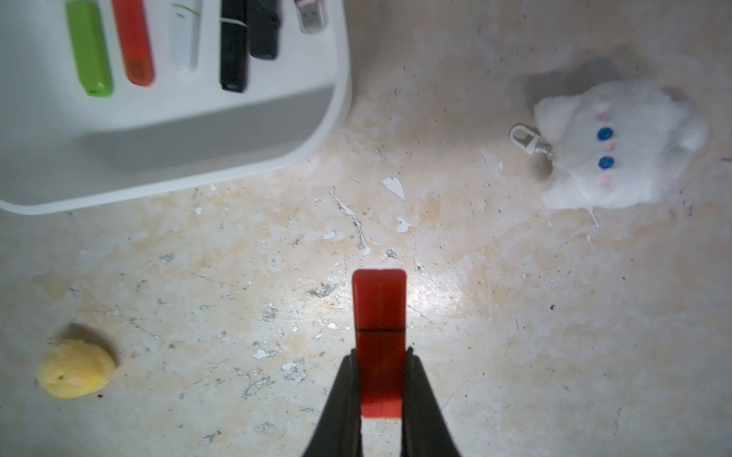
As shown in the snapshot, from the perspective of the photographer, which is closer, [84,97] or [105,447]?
[84,97]

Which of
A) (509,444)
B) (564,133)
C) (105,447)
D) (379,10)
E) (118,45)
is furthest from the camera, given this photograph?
(105,447)

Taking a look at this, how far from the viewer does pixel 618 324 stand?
0.21 meters

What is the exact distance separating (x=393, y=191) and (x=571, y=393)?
0.729 ft

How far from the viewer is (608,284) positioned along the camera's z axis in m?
0.20

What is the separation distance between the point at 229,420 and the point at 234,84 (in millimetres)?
293

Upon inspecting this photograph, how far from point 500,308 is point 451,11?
0.21 m

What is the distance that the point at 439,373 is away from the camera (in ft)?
0.77

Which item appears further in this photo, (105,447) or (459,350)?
(105,447)

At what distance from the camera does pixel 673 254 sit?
190 millimetres

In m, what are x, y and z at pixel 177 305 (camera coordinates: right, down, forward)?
(-0.173, 0.065, 0.250)

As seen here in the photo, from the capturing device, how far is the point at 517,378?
0.23m

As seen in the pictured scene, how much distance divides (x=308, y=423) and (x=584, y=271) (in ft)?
0.90

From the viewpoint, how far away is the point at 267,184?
0.700 ft

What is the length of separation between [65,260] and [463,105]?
36.9 centimetres

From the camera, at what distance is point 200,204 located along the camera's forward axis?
22.4 cm

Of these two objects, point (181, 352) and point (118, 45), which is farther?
point (181, 352)

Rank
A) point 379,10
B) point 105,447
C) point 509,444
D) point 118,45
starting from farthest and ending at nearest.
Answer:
point 105,447, point 509,444, point 118,45, point 379,10

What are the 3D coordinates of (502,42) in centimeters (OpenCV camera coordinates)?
(9.1, -11.6, 17.2)

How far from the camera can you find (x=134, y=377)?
0.903 ft

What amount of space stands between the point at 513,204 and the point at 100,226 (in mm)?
348

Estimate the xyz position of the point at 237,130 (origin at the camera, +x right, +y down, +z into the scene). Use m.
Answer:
(-0.097, -0.070, 0.203)

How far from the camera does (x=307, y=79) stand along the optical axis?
7.43 inches
